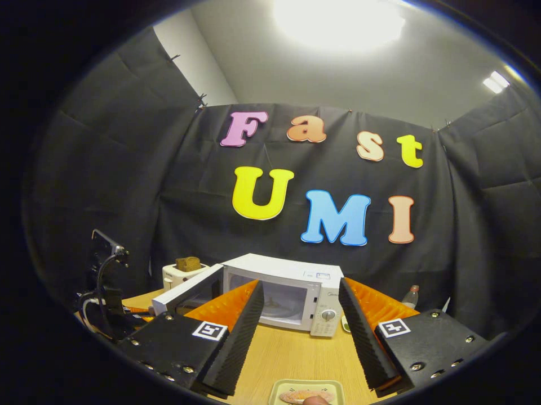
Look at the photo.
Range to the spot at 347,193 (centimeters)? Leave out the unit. 84.4
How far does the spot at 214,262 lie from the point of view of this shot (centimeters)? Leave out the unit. 89.8
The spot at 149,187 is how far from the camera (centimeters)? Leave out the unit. 95.4
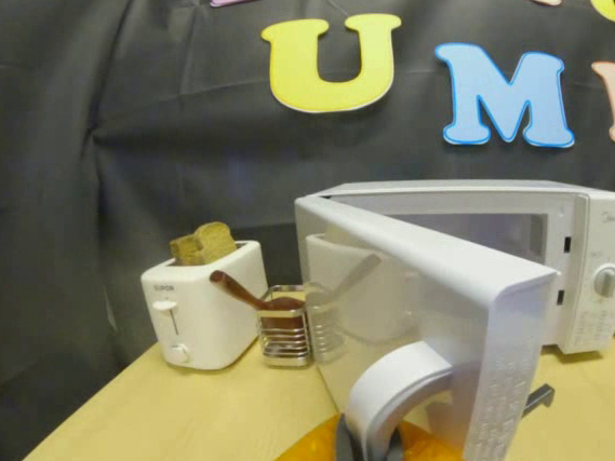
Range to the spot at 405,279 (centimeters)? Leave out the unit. 13.6
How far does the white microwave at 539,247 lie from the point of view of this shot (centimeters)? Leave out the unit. 37.7
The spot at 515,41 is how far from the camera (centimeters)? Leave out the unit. 67.0
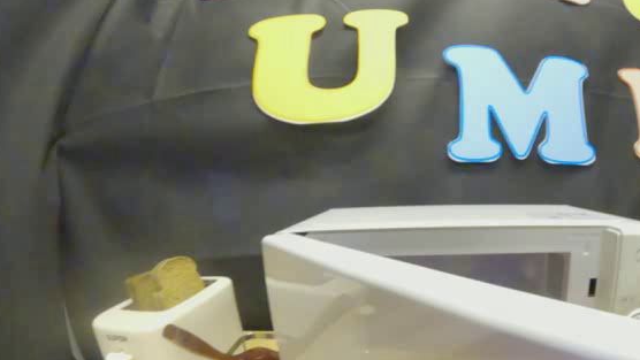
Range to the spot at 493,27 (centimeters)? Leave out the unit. 75.6
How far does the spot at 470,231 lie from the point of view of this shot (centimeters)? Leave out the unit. 32.3
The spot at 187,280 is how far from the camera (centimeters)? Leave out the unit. 50.6
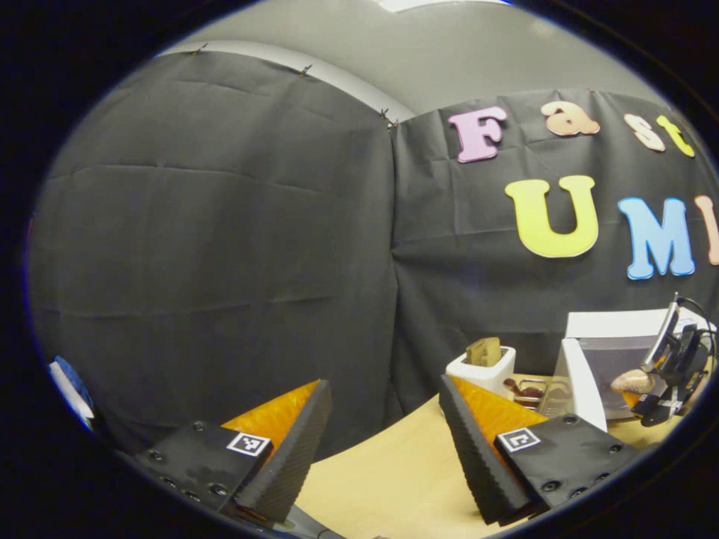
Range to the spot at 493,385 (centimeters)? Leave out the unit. 40.3
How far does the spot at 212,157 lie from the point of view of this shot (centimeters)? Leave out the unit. 54.6
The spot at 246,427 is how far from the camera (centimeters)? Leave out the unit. 7.5
